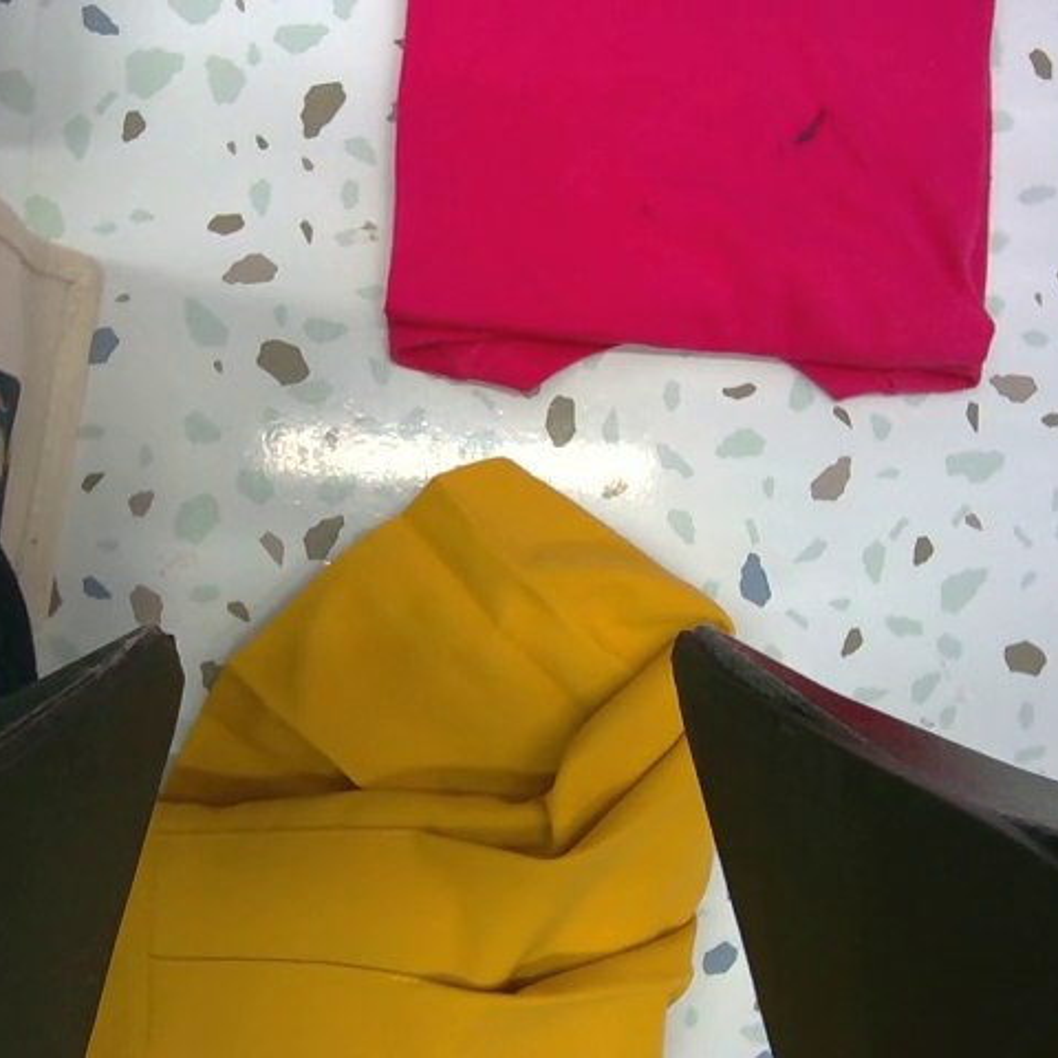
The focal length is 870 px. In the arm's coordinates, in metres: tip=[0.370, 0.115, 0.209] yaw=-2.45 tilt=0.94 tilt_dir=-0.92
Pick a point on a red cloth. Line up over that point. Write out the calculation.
Red cloth: pixel (671, 175)
Going straight down, the gripper lands at: (401, 619)
Offset right in the image ≈ 0.103 m
Offset up in the image ≈ 0.172 m
Image right, in the arm's axes = (cos(yaw), sin(yaw)) = (cos(-2.45), sin(-2.45)) = (-0.770, -0.638)
Image up, in the arm's axes = (-sin(yaw), cos(yaw)) = (0.638, -0.770)
Move = offset right * image right + offset up * image up = 0.103 * (-0.770, -0.638) + 0.172 * (0.638, -0.770) = (0.030, -0.198) m
Goal = tip + move = (0.370, 0.115) + (0.030, -0.198) = (0.400, -0.083) m
Distance to move = sqrt(0.030^2 + (-0.198)^2) = 0.200 m
Lined up already (within 0.02 m)? 0.200 >= 0.02, so no
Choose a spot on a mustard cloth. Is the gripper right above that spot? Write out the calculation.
Mustard cloth: pixel (426, 843)
Going straight down, the gripper lands at: (401, 619)
Offset right in the image ≈ 0.008 m
Offset up in the image ≈ -0.075 m
Image right, in the arm's axes = (cos(yaw), sin(yaw)) = (cos(-2.45), sin(-2.45)) = (-0.770, -0.638)
Image up, in the arm's axes = (-sin(yaw), cos(yaw)) = (0.638, -0.770)
Move = offset right * image right + offset up * image up = 0.008 * (-0.770, -0.638) + (-0.075) * (0.638, -0.770) = (-0.054, 0.053) m
Goal = tip + move = (0.370, 0.115) + (-0.054, 0.053) = (0.316, 0.168) m
Distance to move = sqrt((-0.054)^2 + 0.053^2) = 0.076 m
Lined up (within 0.02 m)? 0.076 >= 0.02, so no
